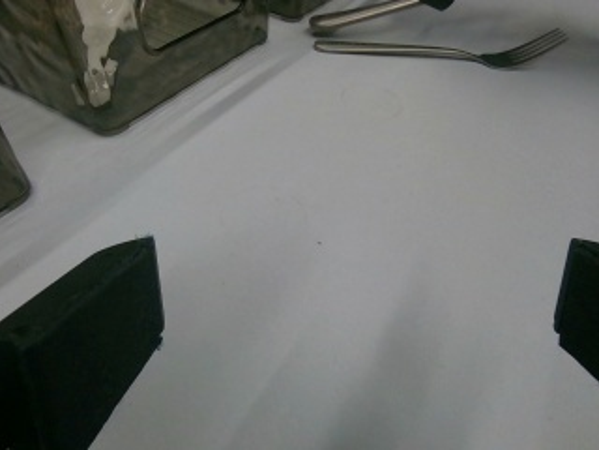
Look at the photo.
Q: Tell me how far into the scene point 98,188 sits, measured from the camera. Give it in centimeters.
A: Its depth is about 19 centimeters.
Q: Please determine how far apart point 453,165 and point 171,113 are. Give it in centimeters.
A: They're about 16 centimeters apart.
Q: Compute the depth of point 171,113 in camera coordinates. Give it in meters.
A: Somewhere near 0.23 meters.
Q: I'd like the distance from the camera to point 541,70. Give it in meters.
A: I'd say 0.31 meters.
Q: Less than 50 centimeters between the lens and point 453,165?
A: Yes
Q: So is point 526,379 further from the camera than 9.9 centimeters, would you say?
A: Yes
